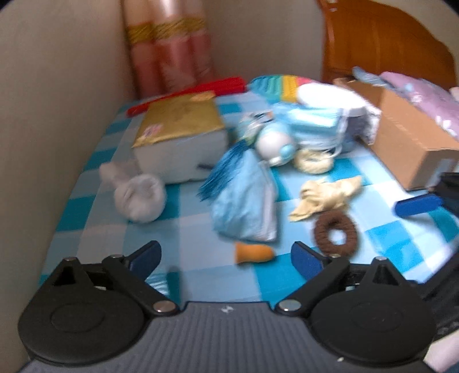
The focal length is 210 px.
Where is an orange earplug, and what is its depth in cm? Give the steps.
Pixel: (246, 253)
Endpoints: (255, 244), (255, 262)
Span in the image = 262 − 244 = 18 px
Physical span ≈ 1.4 cm
Depth = focal length × physical span / span in the image = 210 × 1.4 / 18 = 16.3 cm
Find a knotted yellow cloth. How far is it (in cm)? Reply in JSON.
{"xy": [319, 196], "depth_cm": 18.0}
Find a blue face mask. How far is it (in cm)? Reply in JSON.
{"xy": [316, 128], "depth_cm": 21.7}
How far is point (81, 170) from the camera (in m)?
0.28
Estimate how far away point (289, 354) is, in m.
0.04
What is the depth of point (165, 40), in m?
0.44
